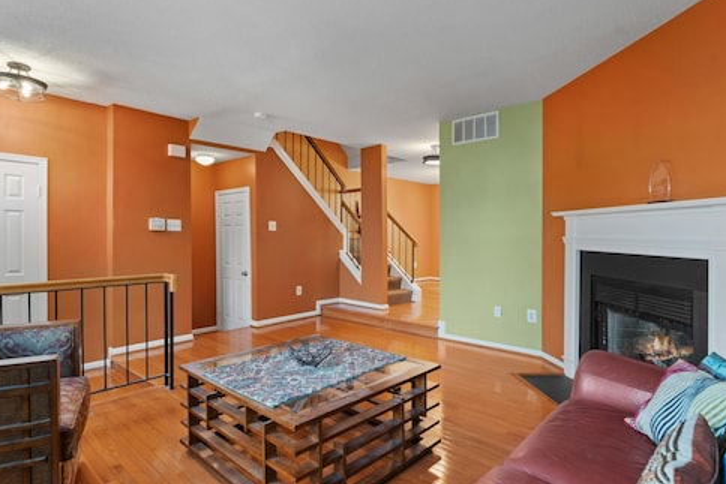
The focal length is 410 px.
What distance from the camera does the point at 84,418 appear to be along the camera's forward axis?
6.53 ft

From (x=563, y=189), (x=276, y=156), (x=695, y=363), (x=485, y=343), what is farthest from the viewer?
(x=276, y=156)

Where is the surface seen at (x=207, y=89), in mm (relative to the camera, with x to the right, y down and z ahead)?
(-1447, -1412, 3761)

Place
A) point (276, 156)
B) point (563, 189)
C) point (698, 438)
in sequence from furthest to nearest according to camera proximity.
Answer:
point (276, 156), point (563, 189), point (698, 438)

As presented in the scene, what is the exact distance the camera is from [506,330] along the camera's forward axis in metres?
4.52

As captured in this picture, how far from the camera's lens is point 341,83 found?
3719mm

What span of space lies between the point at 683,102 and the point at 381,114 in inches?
106

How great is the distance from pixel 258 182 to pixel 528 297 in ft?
12.2

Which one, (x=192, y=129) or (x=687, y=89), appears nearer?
(x=687, y=89)

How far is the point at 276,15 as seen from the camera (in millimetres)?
2577

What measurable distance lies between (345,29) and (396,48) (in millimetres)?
473

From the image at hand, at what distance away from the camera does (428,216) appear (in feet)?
33.4

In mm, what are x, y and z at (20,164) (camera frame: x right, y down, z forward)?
(-3200, -725, 3650)

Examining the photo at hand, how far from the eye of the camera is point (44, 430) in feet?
4.99

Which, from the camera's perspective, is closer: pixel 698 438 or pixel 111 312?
pixel 698 438

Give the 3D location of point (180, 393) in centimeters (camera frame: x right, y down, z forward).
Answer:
(-149, 124, 323)

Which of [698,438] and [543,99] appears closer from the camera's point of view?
[698,438]

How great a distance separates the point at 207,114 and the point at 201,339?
268cm

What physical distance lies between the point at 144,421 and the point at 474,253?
3639mm

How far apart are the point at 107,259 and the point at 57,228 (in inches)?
21.3

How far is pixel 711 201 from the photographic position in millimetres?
2348

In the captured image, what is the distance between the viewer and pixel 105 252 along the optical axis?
13.8 feet

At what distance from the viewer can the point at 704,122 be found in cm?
260
